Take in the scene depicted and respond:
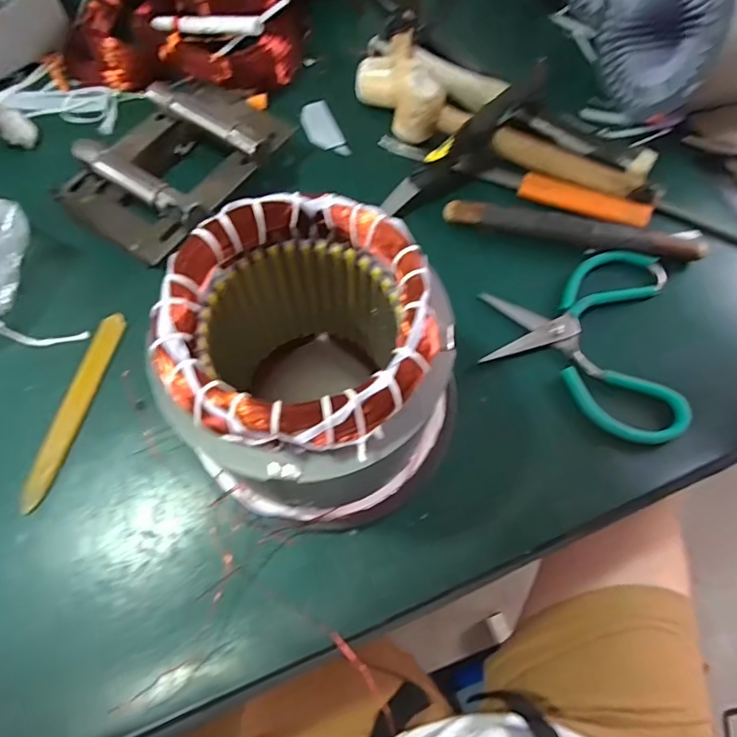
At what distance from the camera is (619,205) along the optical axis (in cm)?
45.1

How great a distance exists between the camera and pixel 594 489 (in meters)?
0.361

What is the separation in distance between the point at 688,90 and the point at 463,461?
0.428 m

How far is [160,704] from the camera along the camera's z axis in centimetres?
30.3

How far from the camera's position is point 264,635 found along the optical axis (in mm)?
329

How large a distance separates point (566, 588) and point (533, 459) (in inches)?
12.06

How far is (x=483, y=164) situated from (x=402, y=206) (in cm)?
9.6

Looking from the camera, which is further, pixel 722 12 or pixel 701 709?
pixel 701 709

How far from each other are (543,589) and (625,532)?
120 millimetres

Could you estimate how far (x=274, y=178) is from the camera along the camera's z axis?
1.566 feet

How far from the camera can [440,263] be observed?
17.69 inches

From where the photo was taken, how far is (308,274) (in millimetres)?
352

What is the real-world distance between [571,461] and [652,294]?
0.573 feet

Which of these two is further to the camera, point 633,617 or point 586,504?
point 633,617

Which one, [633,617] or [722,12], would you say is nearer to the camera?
[722,12]

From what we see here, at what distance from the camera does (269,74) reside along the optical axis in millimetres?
543

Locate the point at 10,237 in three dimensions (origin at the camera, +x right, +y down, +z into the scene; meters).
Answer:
(-0.301, -0.110, 0.405)

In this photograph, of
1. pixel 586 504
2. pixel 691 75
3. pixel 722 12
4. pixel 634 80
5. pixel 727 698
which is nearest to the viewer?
pixel 586 504

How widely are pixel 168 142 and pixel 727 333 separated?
0.555 metres

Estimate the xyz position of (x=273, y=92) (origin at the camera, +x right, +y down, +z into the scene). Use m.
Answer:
(-0.109, -0.316, 0.551)

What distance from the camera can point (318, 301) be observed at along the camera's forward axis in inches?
14.24

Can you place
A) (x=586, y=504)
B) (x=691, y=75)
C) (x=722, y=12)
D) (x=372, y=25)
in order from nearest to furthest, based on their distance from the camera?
1. (x=586, y=504)
2. (x=722, y=12)
3. (x=691, y=75)
4. (x=372, y=25)

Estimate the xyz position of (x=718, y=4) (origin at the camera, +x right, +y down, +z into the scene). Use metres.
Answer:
(0.301, -0.313, 0.414)
